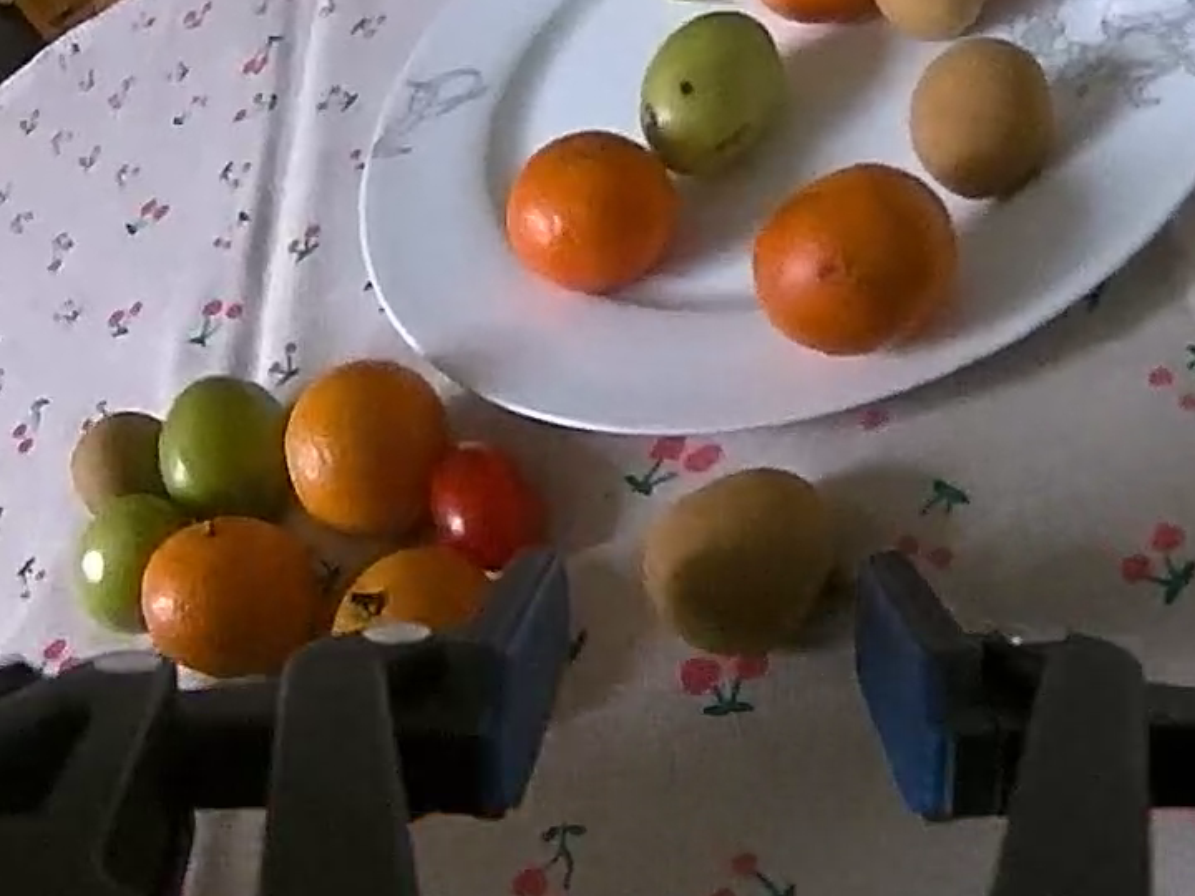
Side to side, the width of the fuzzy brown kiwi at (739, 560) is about 3 cm.
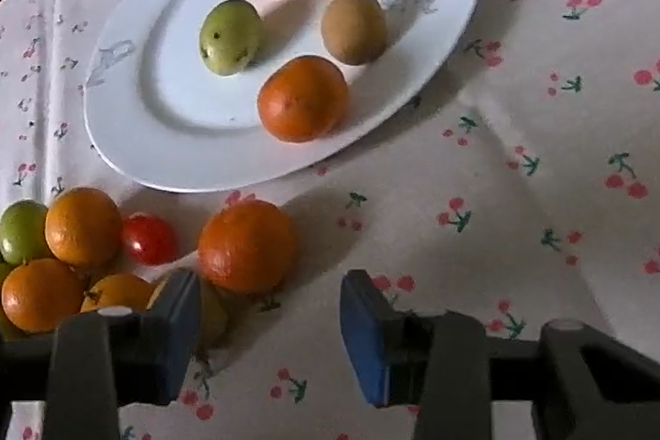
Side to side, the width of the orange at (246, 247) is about 3 cm.
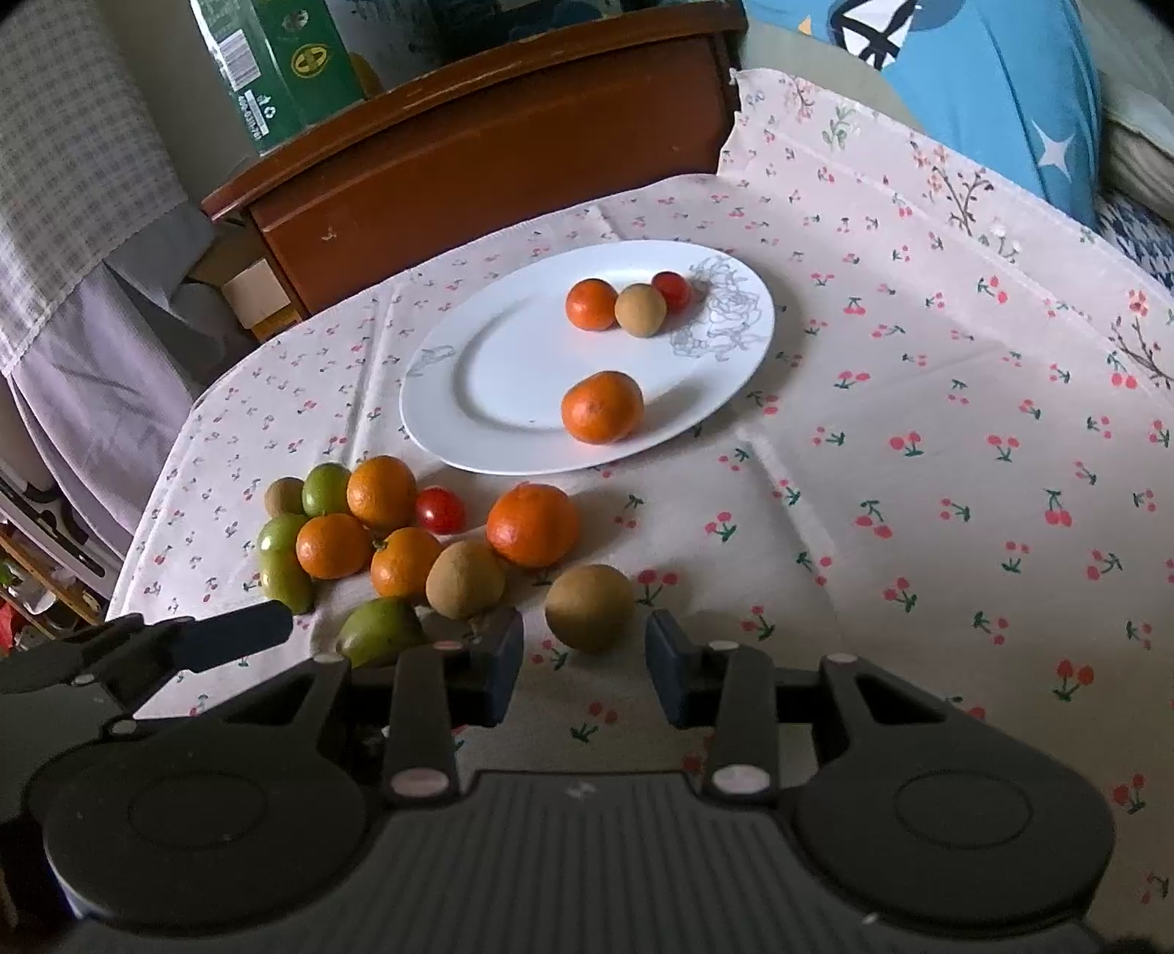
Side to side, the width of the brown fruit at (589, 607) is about 3 cm.
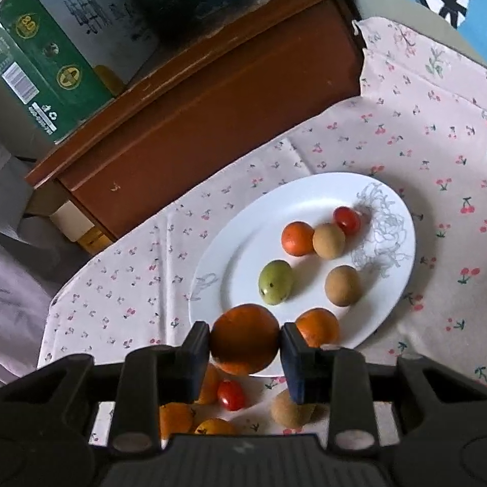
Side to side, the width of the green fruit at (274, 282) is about 3 cm.
